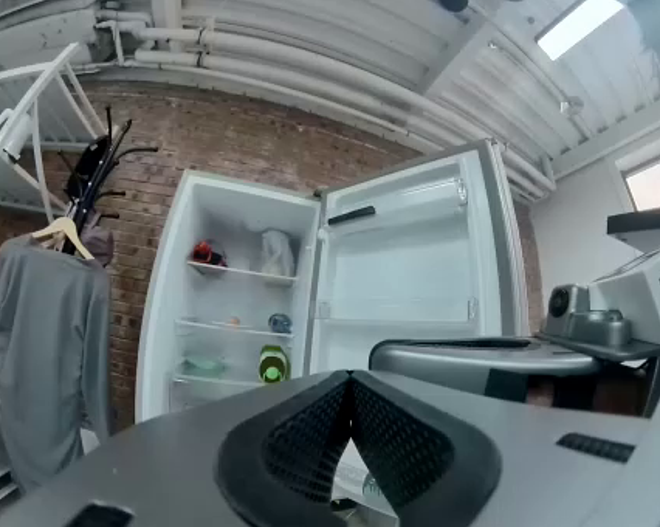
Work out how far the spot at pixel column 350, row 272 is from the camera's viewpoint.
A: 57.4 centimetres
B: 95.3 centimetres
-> A
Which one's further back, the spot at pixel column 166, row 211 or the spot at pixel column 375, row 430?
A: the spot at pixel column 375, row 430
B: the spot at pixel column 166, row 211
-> B
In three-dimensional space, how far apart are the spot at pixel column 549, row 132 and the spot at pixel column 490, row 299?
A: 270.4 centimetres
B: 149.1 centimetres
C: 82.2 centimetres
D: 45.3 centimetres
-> A
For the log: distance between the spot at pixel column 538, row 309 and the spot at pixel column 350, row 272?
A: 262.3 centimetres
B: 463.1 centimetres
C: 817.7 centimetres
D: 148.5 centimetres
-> A
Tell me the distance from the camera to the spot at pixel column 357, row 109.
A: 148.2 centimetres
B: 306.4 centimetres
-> A
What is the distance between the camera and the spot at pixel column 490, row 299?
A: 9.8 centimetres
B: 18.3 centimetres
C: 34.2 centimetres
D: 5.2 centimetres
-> C
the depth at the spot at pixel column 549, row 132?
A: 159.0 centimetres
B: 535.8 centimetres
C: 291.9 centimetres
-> A
